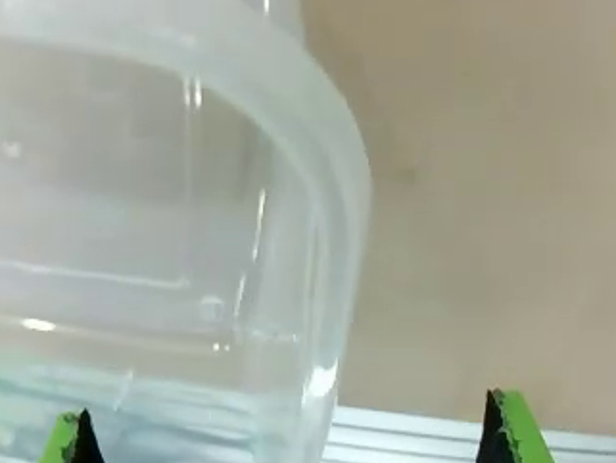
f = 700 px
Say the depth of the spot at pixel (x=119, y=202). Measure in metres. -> 0.228m
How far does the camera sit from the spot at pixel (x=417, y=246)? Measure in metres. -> 0.231m
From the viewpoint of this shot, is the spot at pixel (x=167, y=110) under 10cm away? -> no
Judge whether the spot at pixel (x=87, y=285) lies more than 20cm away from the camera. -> yes
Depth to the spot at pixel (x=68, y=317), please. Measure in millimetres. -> 272mm
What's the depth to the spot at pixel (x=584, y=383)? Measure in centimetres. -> 27.4cm
